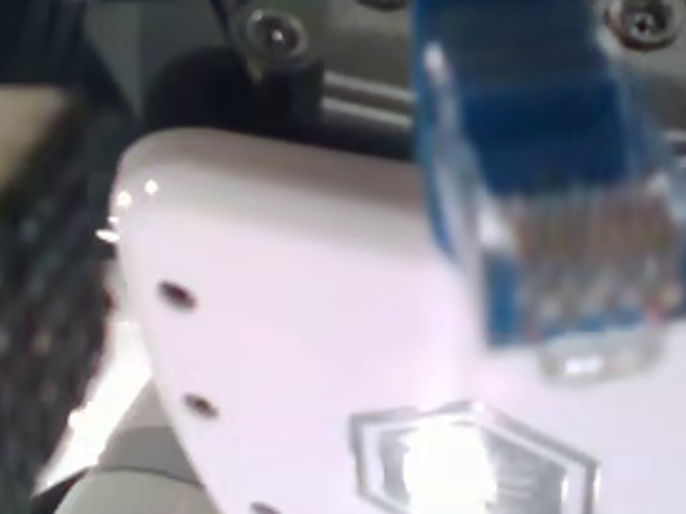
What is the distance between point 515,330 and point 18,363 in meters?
0.042

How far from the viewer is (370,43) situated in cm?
18.8

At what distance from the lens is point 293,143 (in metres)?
0.208

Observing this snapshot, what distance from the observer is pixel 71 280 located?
12.0 centimetres

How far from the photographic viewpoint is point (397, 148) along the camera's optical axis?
202 mm

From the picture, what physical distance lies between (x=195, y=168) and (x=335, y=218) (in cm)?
2.0

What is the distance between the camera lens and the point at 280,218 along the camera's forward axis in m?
0.199

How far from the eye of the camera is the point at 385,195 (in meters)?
0.197

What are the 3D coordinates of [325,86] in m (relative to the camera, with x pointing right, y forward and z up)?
(-0.002, 0.197, 0.022)

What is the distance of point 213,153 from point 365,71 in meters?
0.025

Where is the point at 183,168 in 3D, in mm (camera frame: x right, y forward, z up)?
(-21, 202, 12)

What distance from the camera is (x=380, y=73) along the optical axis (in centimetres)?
19.2

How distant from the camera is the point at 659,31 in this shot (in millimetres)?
176

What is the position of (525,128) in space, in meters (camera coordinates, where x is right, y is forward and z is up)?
(0.011, 0.088, 0.007)

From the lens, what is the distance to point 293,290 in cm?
20.9
